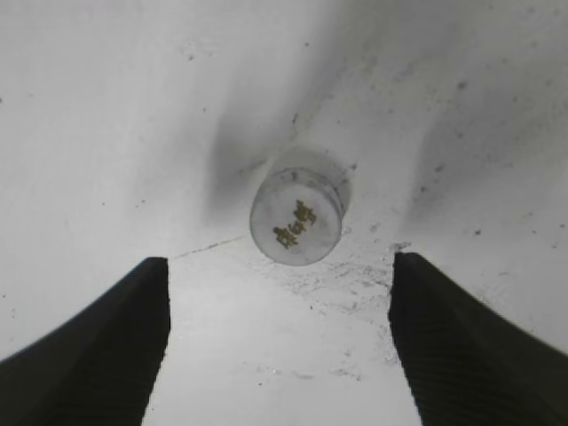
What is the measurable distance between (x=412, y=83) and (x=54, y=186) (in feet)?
0.42

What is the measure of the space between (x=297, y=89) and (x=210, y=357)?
4.46 inches

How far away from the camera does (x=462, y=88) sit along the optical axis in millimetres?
132

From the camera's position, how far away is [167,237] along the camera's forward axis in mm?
161

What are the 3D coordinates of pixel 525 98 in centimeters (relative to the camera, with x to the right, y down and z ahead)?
(7.2, -2.9, 13.1)

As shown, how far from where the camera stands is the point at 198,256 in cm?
16.3

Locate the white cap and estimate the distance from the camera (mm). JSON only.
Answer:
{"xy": [297, 216], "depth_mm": 139}

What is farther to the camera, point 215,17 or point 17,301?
point 17,301

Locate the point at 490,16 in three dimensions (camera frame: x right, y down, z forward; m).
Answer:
(0.058, -0.051, 0.125)

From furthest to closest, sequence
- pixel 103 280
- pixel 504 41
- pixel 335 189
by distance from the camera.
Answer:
pixel 103 280 → pixel 335 189 → pixel 504 41

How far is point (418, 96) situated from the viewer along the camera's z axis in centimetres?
13.4

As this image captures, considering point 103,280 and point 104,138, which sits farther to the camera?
point 103,280

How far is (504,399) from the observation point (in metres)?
0.06

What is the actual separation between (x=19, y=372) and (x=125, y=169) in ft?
0.31

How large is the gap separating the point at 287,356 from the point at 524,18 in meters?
0.14

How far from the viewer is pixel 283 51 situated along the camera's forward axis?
13.4 centimetres

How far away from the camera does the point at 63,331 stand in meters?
0.08

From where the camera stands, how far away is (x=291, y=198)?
5.42 inches
